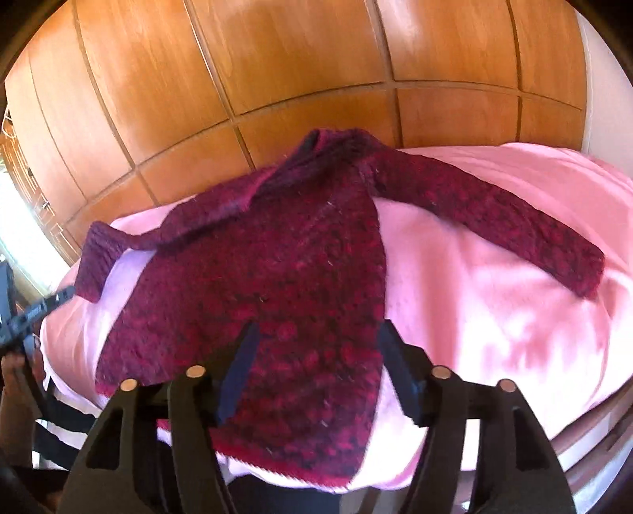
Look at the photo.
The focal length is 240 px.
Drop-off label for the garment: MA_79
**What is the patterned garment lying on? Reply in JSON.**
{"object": "patterned garment", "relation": "on", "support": "pink fabric"}

**How far away from the viewer does the sweater at column 276, row 285 sit?**
277 millimeters

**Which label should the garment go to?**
MA_79

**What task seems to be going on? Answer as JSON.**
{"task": "handling a garment laid out flat, possibly to fold it"}

**The spot at pixel column 185, row 400 or the spot at pixel column 125, row 345: which one is farther away from the camera?**
the spot at pixel column 125, row 345

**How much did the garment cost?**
The photo doesn't show the garment's price, so I can't tell.

